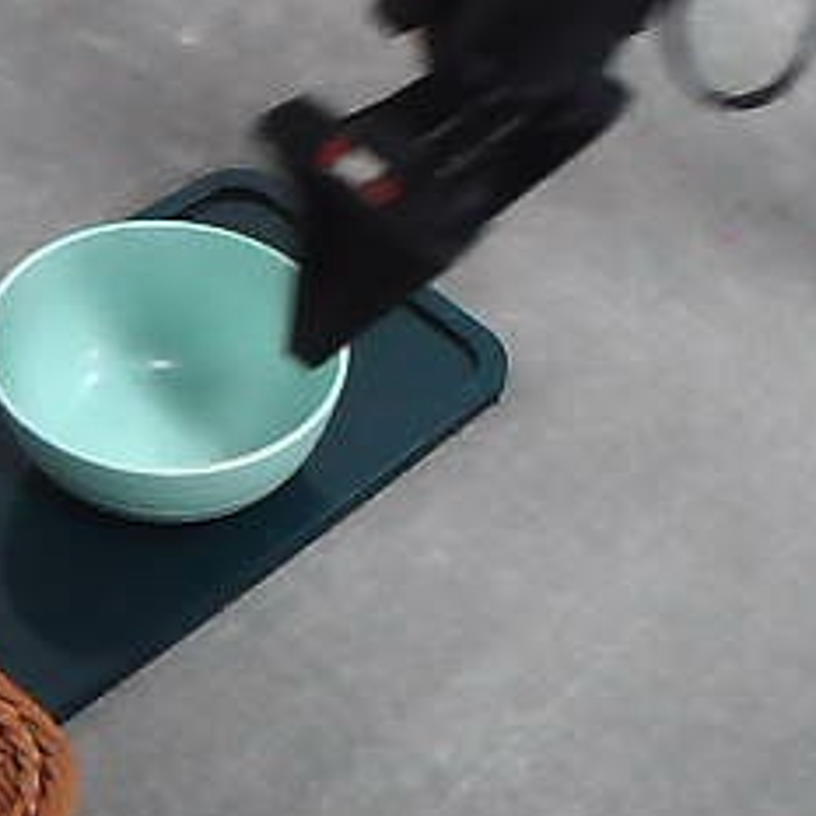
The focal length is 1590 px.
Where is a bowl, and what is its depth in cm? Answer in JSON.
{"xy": [148, 383], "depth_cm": 59.4}
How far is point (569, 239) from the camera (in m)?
0.70
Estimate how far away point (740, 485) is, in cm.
62.5
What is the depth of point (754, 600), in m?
0.59
